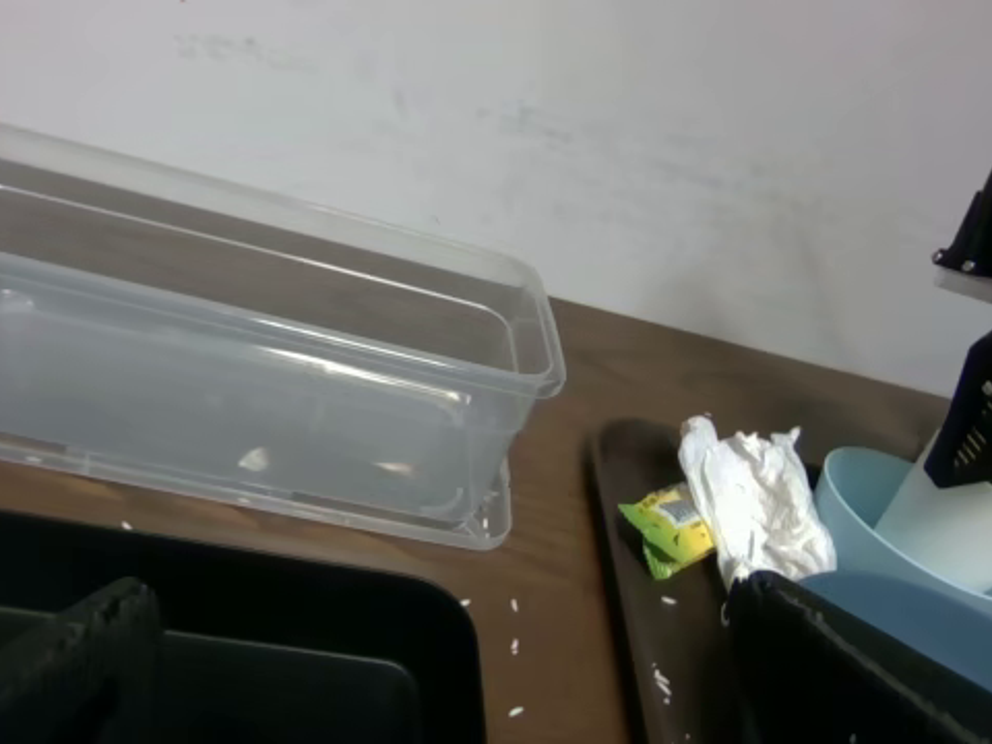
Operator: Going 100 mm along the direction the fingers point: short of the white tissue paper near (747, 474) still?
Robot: yes
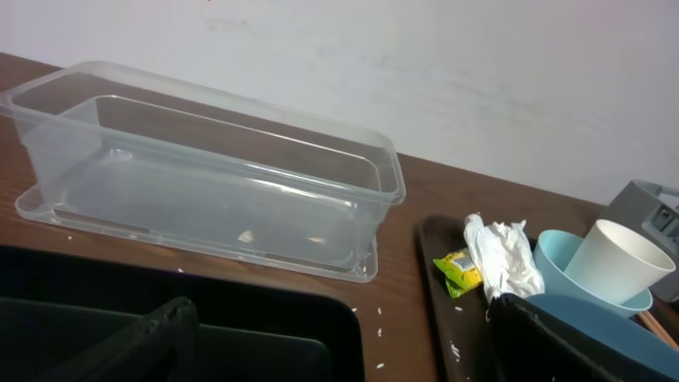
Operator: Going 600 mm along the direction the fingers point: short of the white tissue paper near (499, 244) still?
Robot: no
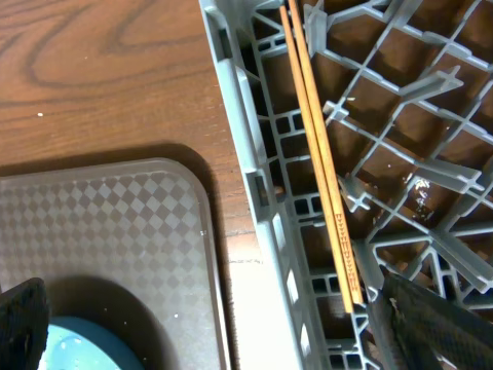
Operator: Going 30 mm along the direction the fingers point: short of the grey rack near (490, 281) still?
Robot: yes
